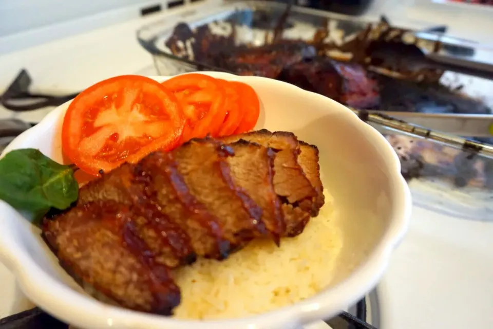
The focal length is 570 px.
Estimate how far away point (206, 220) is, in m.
0.25
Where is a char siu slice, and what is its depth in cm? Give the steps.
Pixel: (112, 256)
Opposite edges: (60, 216), (173, 307)
Size in pixels = sqrt((173 - 60)^2 + (307 - 216)^2) = 145 px
Actual size ≈ 6.2 cm
Distance from the camera = focal length * actual size / size in pixels = 570 * 6.2 / 145 = 24.4 cm
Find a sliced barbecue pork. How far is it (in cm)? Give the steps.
Pixel: (184, 212)
Opposite edges: (61, 261), (316, 163)
Size in pixels = sqrt((316 - 61)^2 + (261 - 163)^2) = 273 px
Actual size ≈ 12.2 cm
Distance from the camera = focal length * actual size / size in pixels = 570 * 12.2 / 273 = 25.5 cm
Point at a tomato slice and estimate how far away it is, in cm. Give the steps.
Pixel: (120, 123)
Opposite edges: (61, 142), (178, 104)
Size in pixels = sqrt((178 - 61)^2 + (142 - 104)^2) = 123 px
Actual size ≈ 6.5 cm
Distance from the camera = focal length * actual size / size in pixels = 570 * 6.5 / 123 = 30.1 cm
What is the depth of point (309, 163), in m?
0.29
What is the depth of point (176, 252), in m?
0.25
